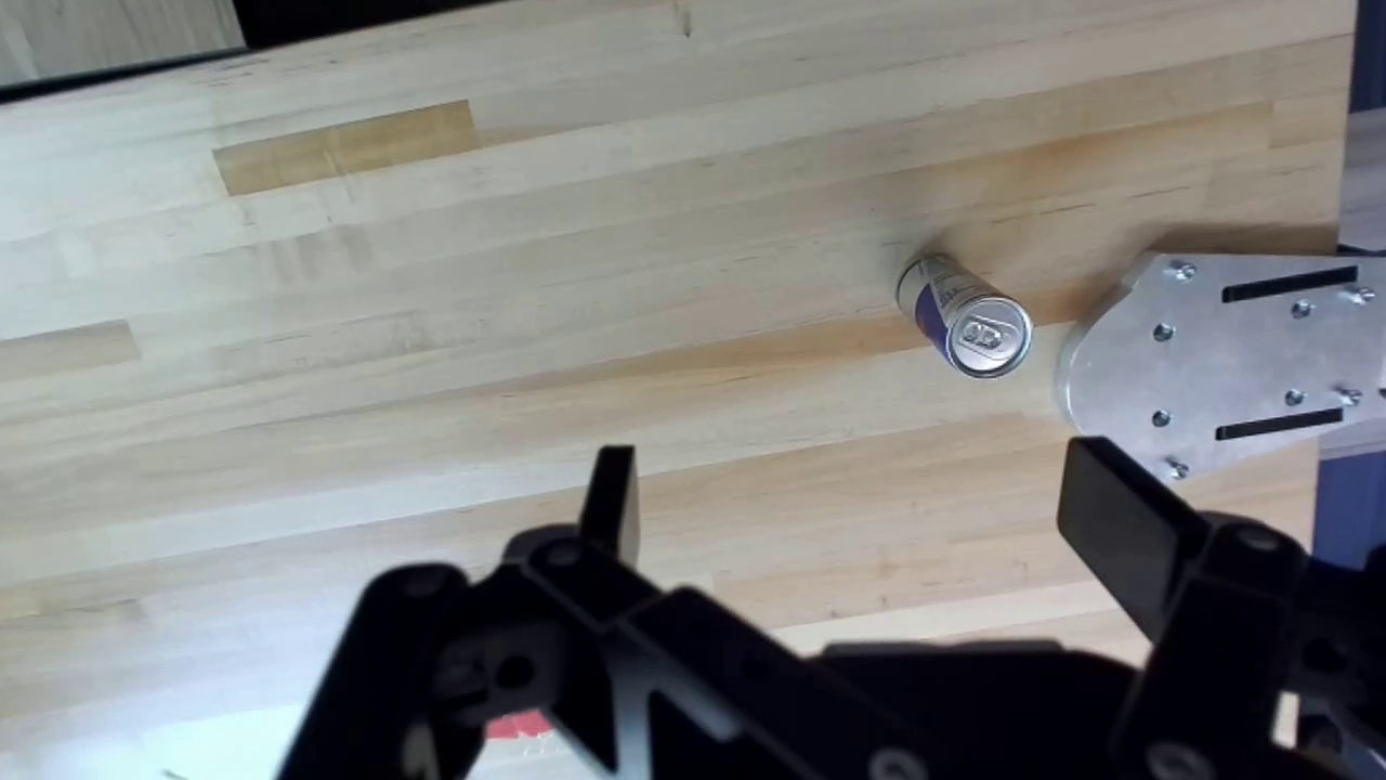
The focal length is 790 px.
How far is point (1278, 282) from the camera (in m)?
0.587
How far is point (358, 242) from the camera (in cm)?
59.3
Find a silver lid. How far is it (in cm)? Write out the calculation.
Location: (989, 334)
Endpoints: (949, 332), (1030, 341)
Size in pixels = sqrt((1030 - 949)**2 + (341 - 332)**2) = 81 px
Actual size ~ 5.1 cm
Depth = focal length * actual size / size in pixels = 790 * 5.1 / 81 = 49.7 cm
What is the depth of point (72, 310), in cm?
61.3
